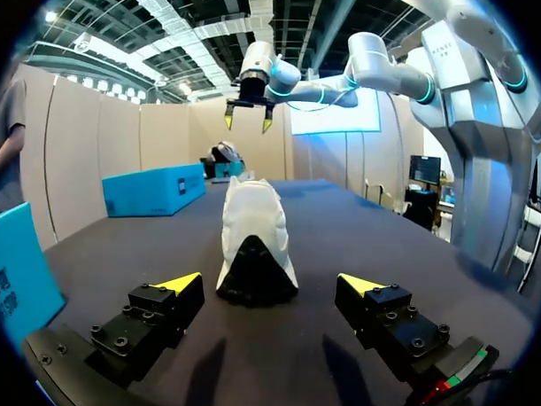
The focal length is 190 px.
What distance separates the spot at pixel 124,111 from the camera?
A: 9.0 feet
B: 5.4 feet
B
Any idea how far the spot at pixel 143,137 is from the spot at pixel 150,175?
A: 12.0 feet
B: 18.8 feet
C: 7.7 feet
C
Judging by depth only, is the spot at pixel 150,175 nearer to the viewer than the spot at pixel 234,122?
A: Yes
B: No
A
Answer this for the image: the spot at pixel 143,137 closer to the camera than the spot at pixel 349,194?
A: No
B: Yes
A
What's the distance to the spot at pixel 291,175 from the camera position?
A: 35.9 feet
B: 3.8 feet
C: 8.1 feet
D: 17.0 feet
C
